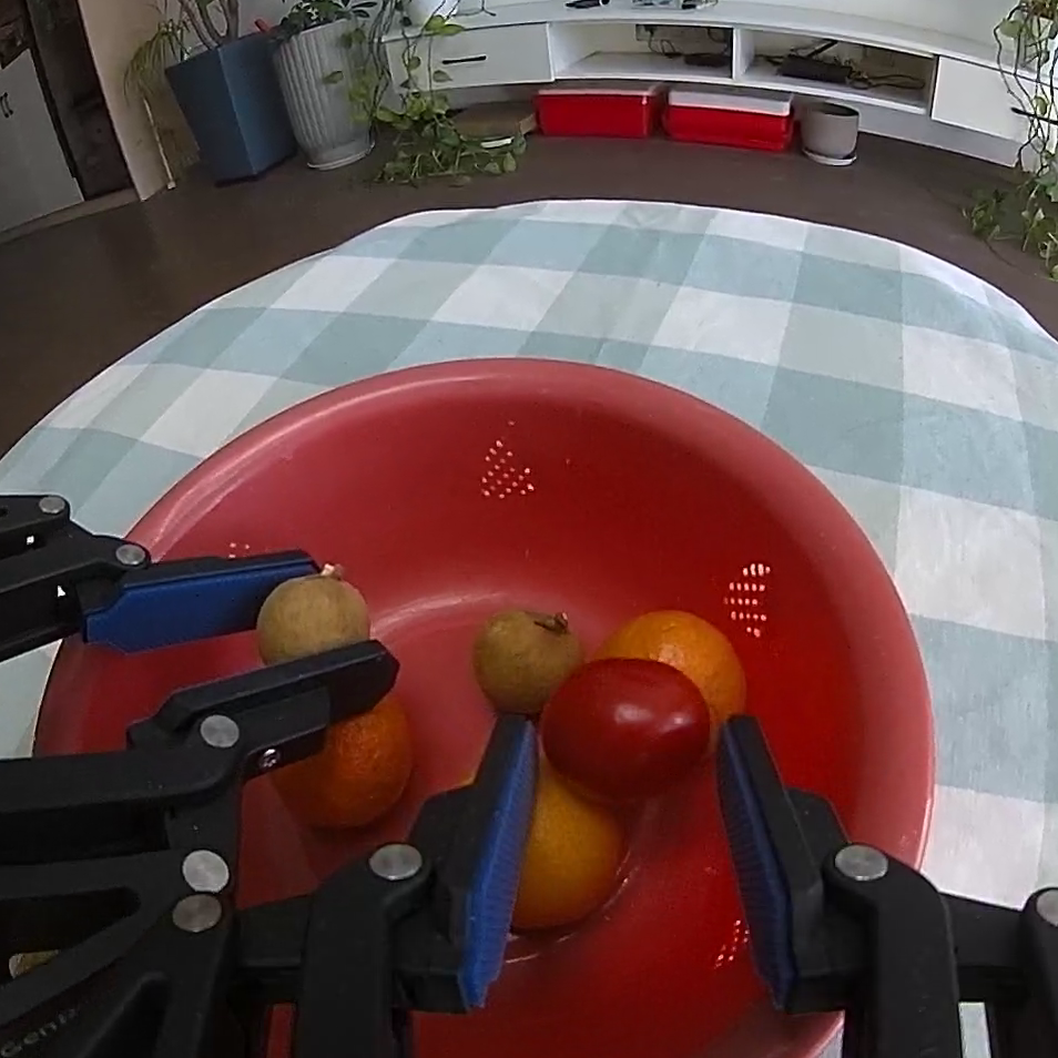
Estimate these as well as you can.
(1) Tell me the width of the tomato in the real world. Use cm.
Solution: 3cm.
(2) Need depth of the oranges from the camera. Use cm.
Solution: 13cm.
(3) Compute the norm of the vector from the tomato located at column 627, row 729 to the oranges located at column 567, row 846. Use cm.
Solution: 3cm.
